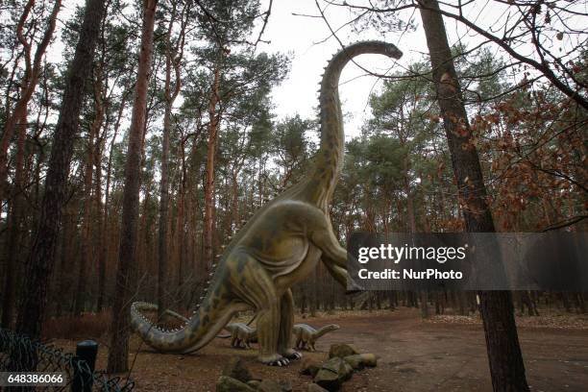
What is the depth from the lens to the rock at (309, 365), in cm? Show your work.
Edge pixels: (302, 362), (320, 367)
Physical span across the view ≈ 26.6 cm
Apparent span = √((320 − 302)² + (367 − 362)²) = 19 px
Focal length ≈ 380 px
Depth = focal length × physical span ÷ apparent span = 380 × 26.6 ÷ 19 = 532.0 cm
